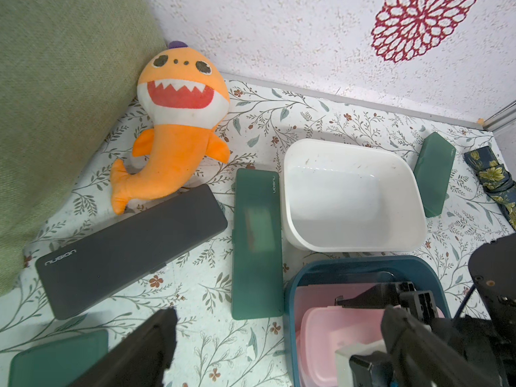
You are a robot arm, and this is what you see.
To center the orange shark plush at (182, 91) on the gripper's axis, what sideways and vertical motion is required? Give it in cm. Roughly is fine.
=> 13 cm to the left; 7 cm up
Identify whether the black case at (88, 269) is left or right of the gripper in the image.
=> left
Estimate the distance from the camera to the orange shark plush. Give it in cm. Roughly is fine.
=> 28 cm
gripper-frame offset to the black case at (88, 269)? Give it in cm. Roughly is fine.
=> 22 cm to the left; 9 cm down; 12 cm forward
